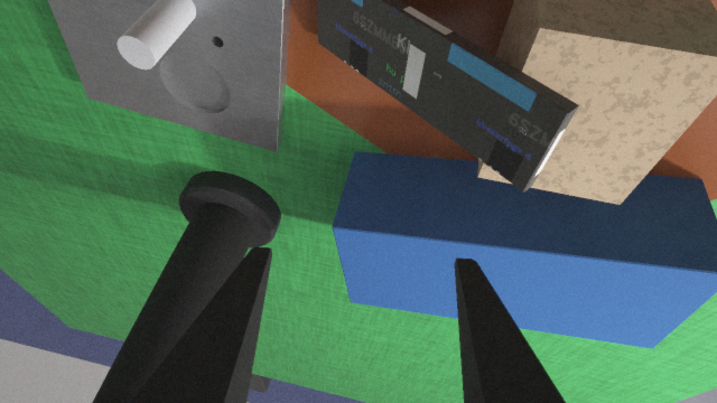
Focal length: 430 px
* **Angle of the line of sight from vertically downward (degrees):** 53°
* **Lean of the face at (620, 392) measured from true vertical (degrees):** 90°
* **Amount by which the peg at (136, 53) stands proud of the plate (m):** 0.05 m
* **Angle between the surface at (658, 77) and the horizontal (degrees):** 0°
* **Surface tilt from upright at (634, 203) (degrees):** 0°
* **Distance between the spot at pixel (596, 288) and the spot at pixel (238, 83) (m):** 0.25 m
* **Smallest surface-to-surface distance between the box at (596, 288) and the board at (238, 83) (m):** 0.05 m
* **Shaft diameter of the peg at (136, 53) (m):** 0.02 m
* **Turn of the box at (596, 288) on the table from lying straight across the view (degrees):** 6°
